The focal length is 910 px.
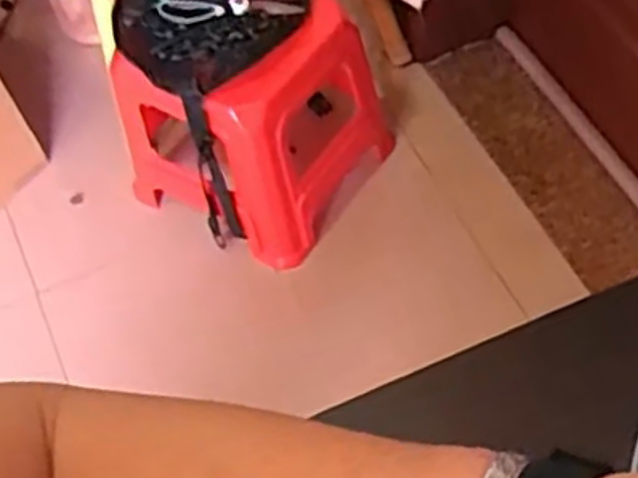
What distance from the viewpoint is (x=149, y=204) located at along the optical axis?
4.915 feet

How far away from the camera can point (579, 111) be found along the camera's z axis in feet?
5.350

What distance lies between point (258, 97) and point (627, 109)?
0.669 meters

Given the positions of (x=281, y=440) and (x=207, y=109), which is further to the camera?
(x=207, y=109)

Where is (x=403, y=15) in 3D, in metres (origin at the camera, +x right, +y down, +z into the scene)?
(0.143, -0.366, 1.548)

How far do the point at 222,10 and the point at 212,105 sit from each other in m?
0.162

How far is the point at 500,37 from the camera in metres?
1.594

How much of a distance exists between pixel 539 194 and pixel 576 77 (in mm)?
309

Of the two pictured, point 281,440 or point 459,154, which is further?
point 459,154

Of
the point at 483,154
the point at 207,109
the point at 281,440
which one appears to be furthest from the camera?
the point at 483,154

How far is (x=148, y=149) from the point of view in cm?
144.0

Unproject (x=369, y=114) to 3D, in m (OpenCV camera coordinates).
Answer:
(0.079, -0.185, 1.406)

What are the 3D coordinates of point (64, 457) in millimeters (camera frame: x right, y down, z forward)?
(-88, 77, 331)

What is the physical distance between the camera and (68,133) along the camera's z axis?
5.235 feet

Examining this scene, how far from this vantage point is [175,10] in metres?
1.321

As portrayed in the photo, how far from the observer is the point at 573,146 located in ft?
4.738

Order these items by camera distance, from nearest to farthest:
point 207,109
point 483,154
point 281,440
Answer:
point 281,440 < point 207,109 < point 483,154

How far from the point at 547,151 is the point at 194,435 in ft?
3.997

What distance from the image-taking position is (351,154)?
1416 millimetres

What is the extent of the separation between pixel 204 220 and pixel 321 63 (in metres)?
0.353

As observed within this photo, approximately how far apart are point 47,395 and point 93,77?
4.547 ft

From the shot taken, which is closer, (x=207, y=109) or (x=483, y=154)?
(x=207, y=109)

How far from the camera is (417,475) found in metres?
0.284
